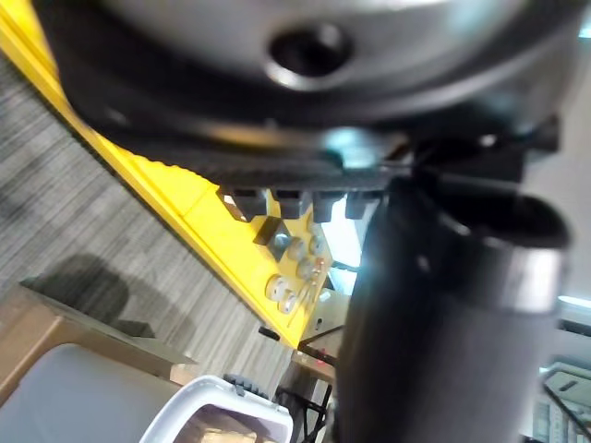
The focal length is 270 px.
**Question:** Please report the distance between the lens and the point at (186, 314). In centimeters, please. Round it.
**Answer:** I'd say 102 cm.

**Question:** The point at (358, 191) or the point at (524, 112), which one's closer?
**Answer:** the point at (524, 112)

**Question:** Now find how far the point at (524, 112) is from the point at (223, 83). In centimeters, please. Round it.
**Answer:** roughly 5 cm

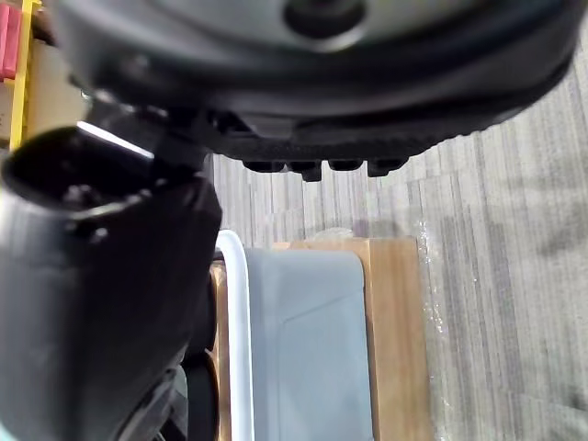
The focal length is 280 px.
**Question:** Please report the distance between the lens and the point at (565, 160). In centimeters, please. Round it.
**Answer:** I'd say 48 cm.

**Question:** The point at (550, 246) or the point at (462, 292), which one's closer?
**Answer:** the point at (550, 246)

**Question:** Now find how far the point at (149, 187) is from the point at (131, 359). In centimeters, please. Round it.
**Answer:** roughly 4 cm

